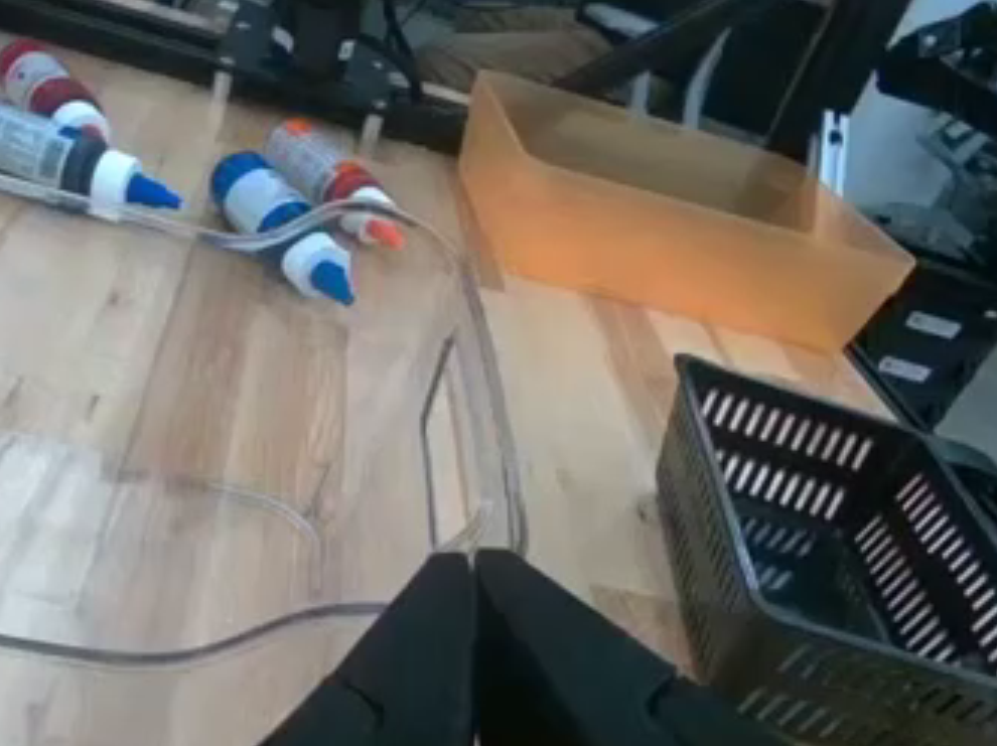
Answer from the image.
How far does the blue cap @ <152, 194> sit from the gripper fingertips? Use a full sentence. The distance separating the blue cap @ <152, 194> from the fingertips is 407 mm.
